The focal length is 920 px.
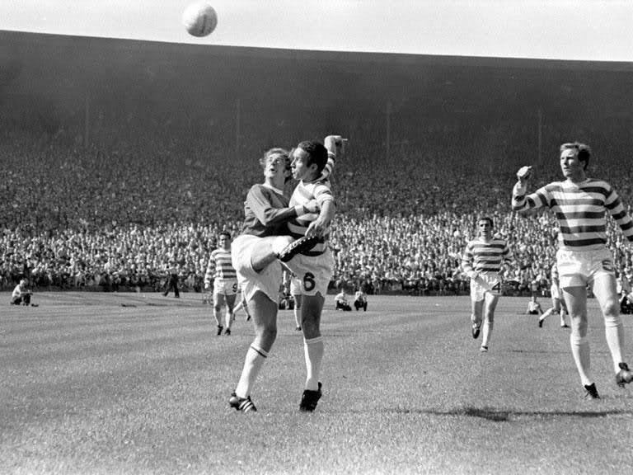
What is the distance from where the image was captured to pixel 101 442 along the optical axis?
5.33 m

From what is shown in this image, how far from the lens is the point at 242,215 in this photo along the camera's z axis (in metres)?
49.9

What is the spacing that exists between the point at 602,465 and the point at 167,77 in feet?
186

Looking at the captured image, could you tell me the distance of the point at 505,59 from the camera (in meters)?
57.8

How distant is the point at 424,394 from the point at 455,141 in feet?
172

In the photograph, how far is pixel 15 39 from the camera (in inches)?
2163

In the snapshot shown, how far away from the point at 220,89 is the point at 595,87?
24.2m

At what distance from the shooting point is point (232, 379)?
8.69 meters

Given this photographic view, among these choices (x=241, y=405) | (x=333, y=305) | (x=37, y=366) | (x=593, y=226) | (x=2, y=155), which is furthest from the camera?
(x=2, y=155)

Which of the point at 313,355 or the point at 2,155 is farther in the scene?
the point at 2,155

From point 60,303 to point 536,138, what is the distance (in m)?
36.1

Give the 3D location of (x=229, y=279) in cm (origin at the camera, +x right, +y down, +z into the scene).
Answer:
(-156, 75, 1645)

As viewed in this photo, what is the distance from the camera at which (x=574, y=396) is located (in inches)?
304

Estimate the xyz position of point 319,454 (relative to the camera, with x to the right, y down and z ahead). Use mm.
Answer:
(16, 1182, 4992)

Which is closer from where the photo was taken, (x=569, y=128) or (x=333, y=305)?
(x=333, y=305)

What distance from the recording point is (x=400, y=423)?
19.9ft

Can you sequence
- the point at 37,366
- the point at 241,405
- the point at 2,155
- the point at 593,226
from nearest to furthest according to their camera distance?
the point at 241,405
the point at 593,226
the point at 37,366
the point at 2,155

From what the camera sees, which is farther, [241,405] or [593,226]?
[593,226]

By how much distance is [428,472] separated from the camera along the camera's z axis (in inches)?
181

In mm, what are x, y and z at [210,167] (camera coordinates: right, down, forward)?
(-6323, -4158, 54781)

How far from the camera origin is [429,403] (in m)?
7.12

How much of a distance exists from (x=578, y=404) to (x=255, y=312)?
105 inches

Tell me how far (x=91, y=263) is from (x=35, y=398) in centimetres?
3702
